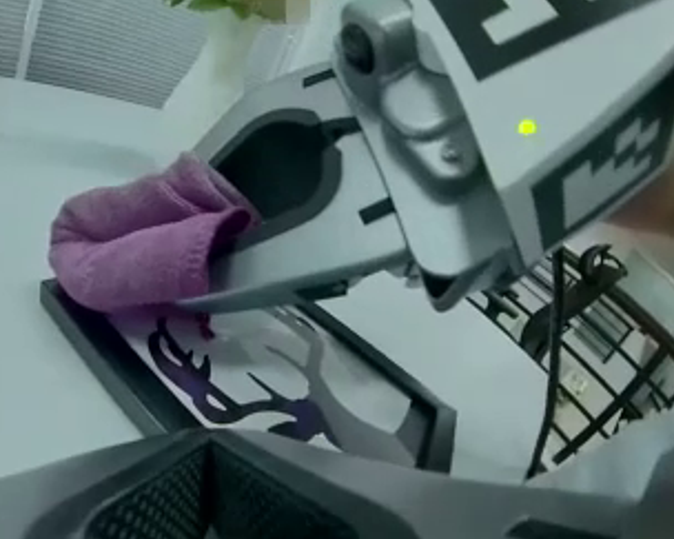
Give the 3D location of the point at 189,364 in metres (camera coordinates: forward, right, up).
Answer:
(0.136, -0.063, -0.044)

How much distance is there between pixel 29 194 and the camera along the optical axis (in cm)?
17.4

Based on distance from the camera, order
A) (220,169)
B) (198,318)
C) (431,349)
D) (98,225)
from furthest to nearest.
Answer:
(431,349) → (198,318) → (220,169) → (98,225)

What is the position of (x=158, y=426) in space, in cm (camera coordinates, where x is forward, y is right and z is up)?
(9.9, -5.8, -5.7)

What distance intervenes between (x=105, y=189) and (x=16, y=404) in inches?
3.68

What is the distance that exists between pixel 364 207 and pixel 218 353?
0.098 m

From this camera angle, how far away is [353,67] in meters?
0.113

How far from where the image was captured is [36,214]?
163 mm

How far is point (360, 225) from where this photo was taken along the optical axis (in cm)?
11.4

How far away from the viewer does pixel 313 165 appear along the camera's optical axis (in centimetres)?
14.9

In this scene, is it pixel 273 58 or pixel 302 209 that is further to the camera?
pixel 273 58

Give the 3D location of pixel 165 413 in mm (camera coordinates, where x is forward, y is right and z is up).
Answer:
(104, -58, -54)

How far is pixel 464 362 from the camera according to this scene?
33.2 cm

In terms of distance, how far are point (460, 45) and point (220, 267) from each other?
4.14 inches

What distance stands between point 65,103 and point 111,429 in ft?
2.148

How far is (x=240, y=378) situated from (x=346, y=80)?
0.136m

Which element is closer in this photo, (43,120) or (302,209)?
(302,209)

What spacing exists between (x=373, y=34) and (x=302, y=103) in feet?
0.159

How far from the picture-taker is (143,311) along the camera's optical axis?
0.473 feet

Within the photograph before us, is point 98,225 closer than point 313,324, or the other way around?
point 98,225

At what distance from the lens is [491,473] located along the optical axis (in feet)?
0.668

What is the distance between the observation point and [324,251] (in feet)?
0.375

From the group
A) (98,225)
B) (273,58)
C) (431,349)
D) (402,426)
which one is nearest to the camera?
(98,225)
